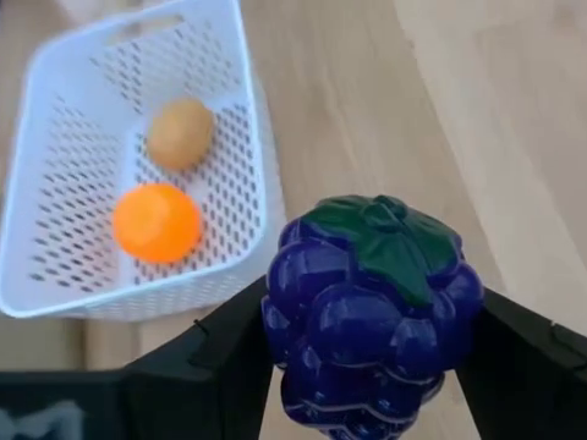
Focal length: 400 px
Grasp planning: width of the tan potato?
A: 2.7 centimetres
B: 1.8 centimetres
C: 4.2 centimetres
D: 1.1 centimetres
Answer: C
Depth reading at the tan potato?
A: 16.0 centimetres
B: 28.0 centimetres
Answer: B
